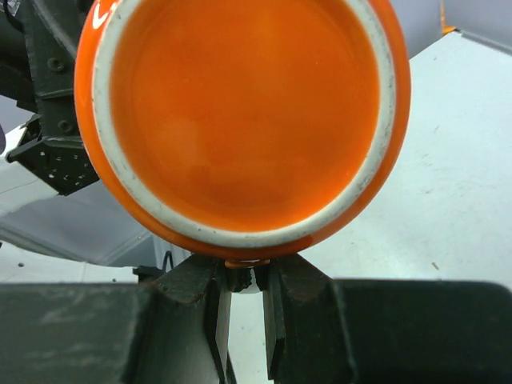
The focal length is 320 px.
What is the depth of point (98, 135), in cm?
8.2
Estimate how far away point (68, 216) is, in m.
0.713
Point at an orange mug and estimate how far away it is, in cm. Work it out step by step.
Pixel: (242, 124)
Opposite edges: (80, 130), (405, 130)
Apparent span = 405 − 80 = 325 px
True span ≈ 9.0 cm
Distance = focal length × true span / apparent span = 320 × 9.0 / 325 = 8.9 cm
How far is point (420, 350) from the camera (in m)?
0.030
